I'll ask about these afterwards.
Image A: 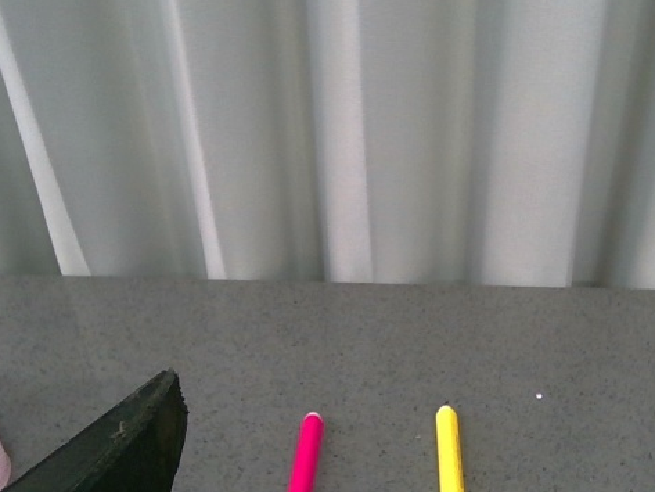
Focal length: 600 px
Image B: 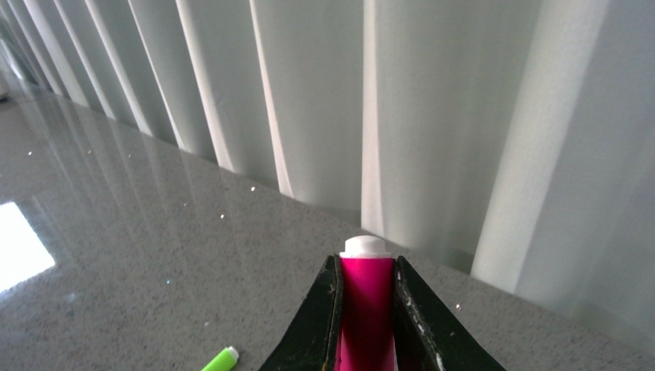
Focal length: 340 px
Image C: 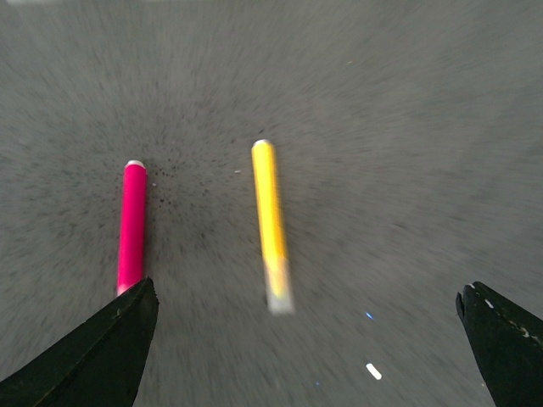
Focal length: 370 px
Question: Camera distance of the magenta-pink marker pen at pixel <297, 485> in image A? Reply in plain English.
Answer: Around 401 millimeters.

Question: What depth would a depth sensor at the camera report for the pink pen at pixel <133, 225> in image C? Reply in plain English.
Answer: Maybe 267 millimeters.

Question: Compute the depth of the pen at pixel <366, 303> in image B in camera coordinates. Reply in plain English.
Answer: The depth is 86 millimeters.

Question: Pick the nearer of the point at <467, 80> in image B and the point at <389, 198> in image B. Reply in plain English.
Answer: the point at <467, 80> in image B

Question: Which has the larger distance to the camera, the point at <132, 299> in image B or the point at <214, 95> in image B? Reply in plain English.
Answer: That would be the point at <214, 95> in image B.

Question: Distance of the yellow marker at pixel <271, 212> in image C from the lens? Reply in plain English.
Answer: Roughly 274 millimeters from the viewpoint.

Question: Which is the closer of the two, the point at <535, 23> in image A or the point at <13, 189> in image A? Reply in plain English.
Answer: It looks like the point at <535, 23> in image A is nearer.

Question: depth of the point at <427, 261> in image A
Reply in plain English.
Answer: It's 656 millimeters away.

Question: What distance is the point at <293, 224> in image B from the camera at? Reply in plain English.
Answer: 488 millimeters or so.

